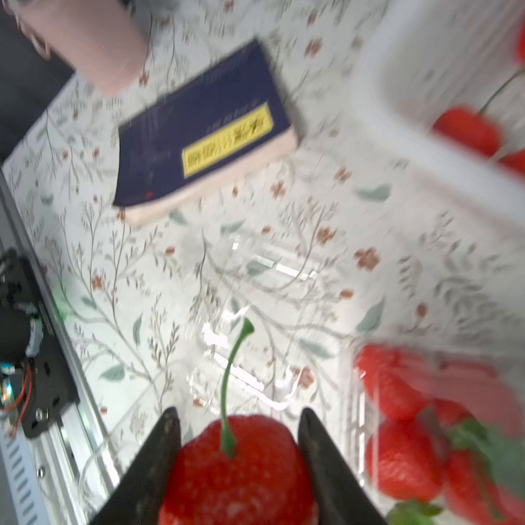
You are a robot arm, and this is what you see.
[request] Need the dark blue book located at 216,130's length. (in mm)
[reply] About 180 mm
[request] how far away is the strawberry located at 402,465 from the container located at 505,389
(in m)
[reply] About 0.076 m
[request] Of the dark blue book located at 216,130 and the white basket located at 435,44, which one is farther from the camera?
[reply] The dark blue book
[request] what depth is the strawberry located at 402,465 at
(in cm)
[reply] About 15.6 cm
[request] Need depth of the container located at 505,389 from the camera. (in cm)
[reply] About 17.0 cm
